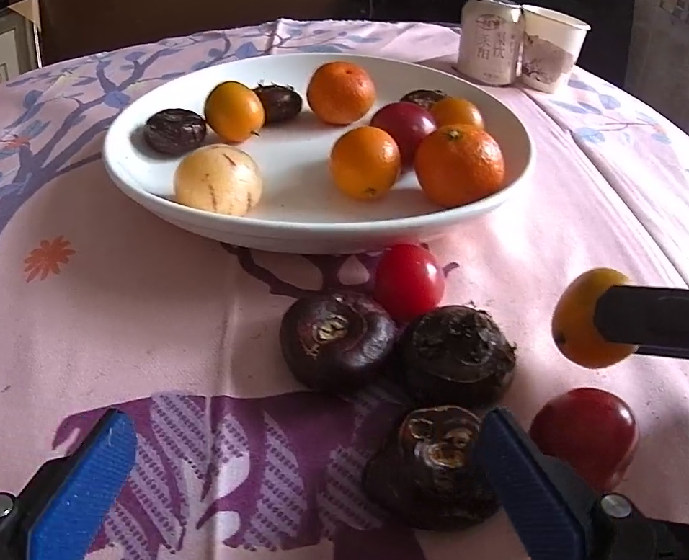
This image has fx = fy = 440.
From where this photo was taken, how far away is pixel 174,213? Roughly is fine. 17 cm
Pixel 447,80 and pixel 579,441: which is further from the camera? pixel 447,80
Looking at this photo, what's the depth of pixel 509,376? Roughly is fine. 15 cm
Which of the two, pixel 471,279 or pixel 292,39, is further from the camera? pixel 292,39
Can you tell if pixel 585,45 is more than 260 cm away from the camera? no
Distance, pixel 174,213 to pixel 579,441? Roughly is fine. 17 cm
